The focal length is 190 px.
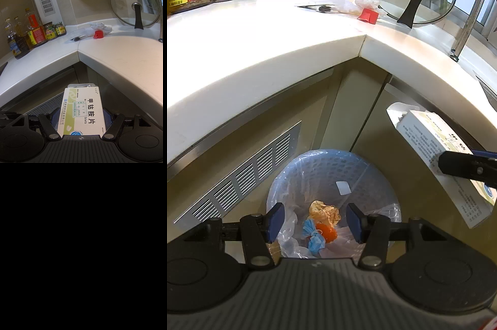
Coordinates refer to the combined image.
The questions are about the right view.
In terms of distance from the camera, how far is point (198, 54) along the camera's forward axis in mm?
108

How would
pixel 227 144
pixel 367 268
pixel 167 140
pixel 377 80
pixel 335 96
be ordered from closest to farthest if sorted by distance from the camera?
pixel 367 268 → pixel 167 140 → pixel 227 144 → pixel 377 80 → pixel 335 96

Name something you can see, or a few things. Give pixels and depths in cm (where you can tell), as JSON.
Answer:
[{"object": "orange scrap", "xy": [327, 232]}, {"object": "blue perforated bin", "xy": [321, 162], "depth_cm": 39.9}, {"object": "crumpled tan wrapper", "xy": [325, 212]}, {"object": "vent grille", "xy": [239, 174], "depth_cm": 22.5}]

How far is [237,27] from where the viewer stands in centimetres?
15.3

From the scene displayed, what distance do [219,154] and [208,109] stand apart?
82 mm

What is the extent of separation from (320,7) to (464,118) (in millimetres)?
302

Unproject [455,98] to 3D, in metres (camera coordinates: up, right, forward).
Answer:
(0.086, 0.166, 0.201)

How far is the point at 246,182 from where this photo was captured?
0.254 m

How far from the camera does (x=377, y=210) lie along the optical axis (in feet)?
1.289

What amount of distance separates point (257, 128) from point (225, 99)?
9.4cm

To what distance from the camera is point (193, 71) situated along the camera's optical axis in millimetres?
93

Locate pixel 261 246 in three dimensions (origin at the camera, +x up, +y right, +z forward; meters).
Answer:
(-0.034, -0.029, 0.070)

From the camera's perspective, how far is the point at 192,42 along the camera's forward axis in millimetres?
120

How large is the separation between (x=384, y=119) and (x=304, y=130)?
142 millimetres

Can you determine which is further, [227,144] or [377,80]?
[377,80]

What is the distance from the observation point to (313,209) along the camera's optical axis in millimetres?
444

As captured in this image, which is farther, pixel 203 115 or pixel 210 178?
pixel 210 178

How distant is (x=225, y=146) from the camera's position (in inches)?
6.63
